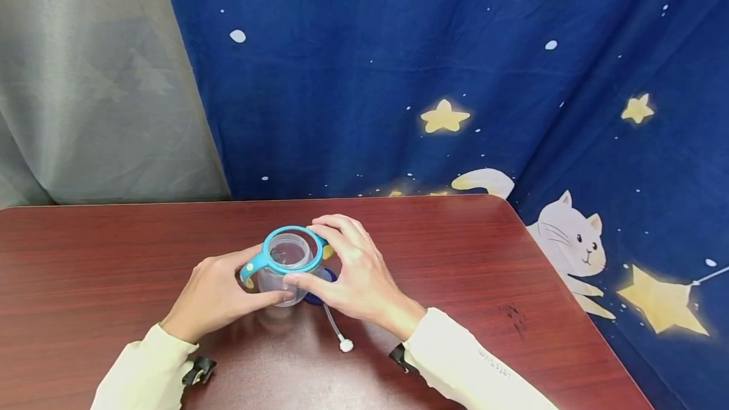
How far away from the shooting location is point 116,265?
0.49 metres

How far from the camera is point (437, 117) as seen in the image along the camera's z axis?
55.6 centimetres

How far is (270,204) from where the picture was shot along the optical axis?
63.8 cm

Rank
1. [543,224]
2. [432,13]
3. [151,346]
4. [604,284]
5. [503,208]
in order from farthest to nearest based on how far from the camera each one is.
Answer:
[503,208]
[543,224]
[604,284]
[432,13]
[151,346]

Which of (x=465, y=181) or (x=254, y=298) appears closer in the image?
(x=254, y=298)

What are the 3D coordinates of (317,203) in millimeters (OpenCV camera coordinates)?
(-96, -4, 663)

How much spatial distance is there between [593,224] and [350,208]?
415 mm

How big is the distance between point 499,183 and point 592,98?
23.5 cm

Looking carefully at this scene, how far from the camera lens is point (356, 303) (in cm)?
34.3

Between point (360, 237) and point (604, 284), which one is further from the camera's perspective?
point (604, 284)

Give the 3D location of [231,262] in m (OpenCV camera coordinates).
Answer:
(-0.151, 0.073, 0.365)

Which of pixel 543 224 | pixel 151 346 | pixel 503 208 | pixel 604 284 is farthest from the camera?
pixel 503 208

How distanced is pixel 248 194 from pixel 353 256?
35.1 cm

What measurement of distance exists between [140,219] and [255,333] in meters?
0.31

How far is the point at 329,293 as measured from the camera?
34.4 cm

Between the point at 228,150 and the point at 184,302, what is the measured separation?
0.29 meters

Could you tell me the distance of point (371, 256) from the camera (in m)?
0.36

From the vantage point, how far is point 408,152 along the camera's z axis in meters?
0.61

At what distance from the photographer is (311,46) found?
0.41m

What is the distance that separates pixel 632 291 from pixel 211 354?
0.60m

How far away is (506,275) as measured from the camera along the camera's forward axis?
597 millimetres

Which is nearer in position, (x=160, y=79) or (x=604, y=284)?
(x=160, y=79)

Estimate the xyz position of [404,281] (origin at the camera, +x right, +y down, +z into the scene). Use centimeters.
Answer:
(6.7, 14.4, 55.6)
